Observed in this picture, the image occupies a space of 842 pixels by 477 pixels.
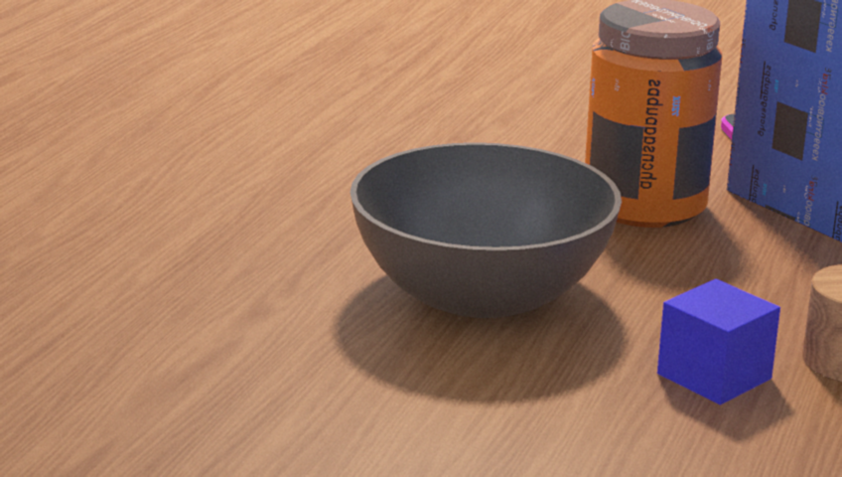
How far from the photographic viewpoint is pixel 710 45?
911 mm

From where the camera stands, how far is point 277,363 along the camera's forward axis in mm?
797

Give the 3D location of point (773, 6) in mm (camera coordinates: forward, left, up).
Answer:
(932, -196, 129)

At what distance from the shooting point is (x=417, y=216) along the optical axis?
35.33 inches

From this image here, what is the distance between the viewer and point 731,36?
1269 millimetres

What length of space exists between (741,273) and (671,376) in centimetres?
12.8

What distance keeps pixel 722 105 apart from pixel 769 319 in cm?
38.1

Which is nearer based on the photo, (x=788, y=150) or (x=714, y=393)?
(x=714, y=393)

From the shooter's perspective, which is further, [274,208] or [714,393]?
[274,208]

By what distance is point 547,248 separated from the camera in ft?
2.595

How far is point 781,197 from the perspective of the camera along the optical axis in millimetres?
961

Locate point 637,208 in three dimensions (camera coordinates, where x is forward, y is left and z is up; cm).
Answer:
(93.6, -12.1, 1.7)

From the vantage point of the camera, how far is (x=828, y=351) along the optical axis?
0.788 m

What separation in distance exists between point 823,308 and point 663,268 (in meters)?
0.129

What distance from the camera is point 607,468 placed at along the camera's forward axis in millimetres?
719

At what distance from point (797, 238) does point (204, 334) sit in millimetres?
340

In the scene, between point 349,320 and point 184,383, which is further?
point 349,320

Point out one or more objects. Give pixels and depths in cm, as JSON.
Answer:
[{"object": "bowl", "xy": [487, 215], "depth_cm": 90.8}, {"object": "cube", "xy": [718, 341], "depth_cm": 75.9}]
